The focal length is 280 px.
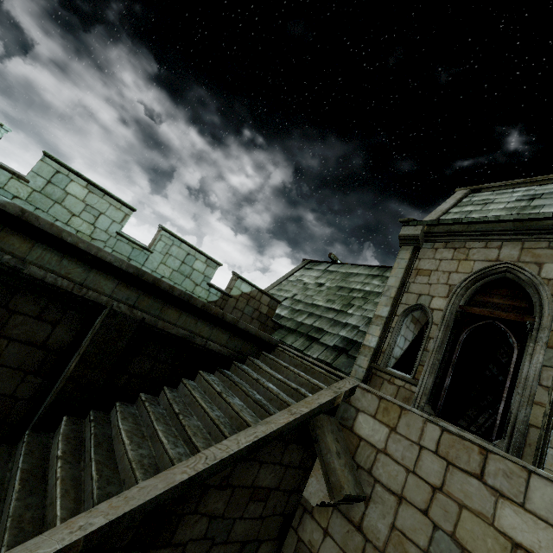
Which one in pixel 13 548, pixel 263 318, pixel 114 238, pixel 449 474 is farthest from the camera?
pixel 263 318

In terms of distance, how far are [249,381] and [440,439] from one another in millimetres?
3320

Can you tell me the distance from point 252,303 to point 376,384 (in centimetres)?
547

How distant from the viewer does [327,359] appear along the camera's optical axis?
29.7 feet

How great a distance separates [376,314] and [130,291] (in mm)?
6178

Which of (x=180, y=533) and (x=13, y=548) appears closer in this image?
(x=13, y=548)

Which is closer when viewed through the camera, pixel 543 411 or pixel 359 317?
pixel 543 411

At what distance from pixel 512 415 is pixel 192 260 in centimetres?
883

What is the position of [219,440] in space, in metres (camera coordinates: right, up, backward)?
(-0.82, -2.37, -4.00)

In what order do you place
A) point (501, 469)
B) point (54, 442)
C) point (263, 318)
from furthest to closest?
point (263, 318) → point (54, 442) → point (501, 469)

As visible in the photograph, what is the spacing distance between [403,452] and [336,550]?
169 cm

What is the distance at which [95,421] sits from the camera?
4410 millimetres

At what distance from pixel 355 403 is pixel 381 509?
1.39m

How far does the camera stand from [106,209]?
25.4 feet

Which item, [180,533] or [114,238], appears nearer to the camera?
[180,533]

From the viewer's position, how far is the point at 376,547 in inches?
143

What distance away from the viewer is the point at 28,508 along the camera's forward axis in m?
3.07

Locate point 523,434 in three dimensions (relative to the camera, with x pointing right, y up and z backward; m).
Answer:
(4.23, -2.70, -4.74)

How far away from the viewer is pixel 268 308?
1136 centimetres

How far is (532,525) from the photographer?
285cm

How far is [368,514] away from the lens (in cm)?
386

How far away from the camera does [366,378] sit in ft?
23.5

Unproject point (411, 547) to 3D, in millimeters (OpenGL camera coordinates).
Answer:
(1660, -3326, -3395)
